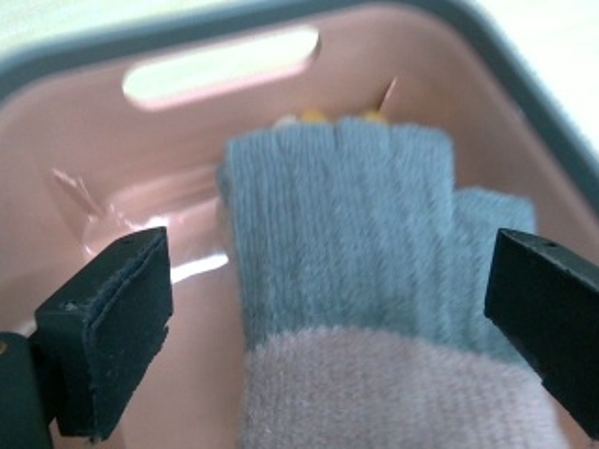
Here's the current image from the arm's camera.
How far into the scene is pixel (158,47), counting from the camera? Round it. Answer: Looks like 15 centimetres.
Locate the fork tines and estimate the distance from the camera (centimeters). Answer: I don't see the fork tines anywhere in the frame.
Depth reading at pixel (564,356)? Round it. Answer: 7 centimetres or so.
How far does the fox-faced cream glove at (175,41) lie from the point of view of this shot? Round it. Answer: I'd need a view that shows the fox-faced cream glove, and this one doesn't.
